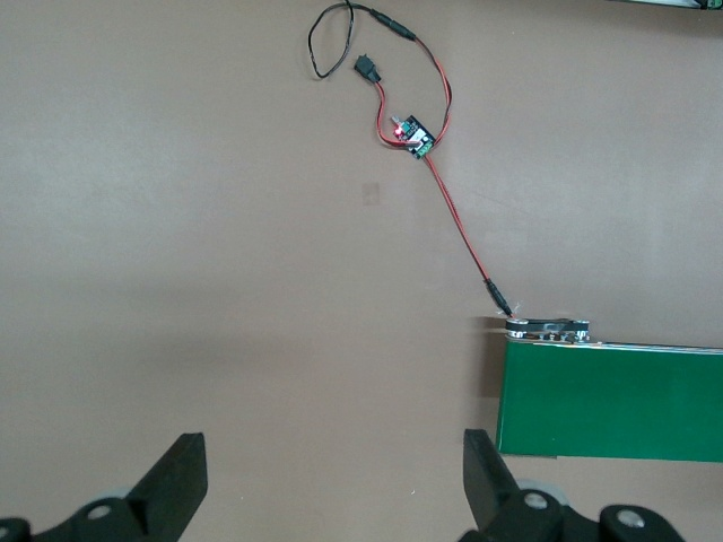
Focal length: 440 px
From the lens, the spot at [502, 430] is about 56.8 cm away.
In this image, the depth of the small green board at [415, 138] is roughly 58.1 cm.
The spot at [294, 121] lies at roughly 58.1 cm from the camera.
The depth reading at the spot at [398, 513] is 64.8 cm.
